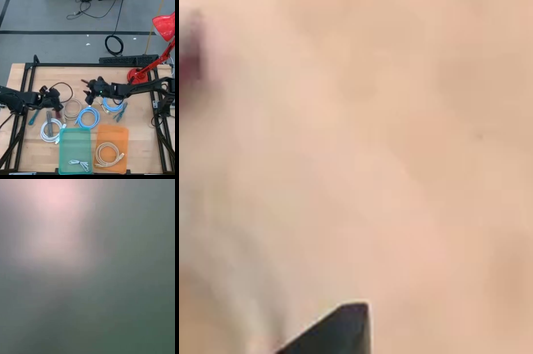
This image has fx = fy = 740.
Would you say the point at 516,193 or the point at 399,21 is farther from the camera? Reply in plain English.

The point at 399,21, by depth.

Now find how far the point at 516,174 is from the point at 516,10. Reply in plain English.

Somewhere around 103 millimeters.

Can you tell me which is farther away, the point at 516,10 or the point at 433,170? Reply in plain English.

I think the point at 516,10.

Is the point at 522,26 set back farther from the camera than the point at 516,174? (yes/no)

yes

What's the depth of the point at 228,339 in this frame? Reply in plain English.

Estimated at 259 millimeters.

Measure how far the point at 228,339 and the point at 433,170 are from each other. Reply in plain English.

~104 millimeters

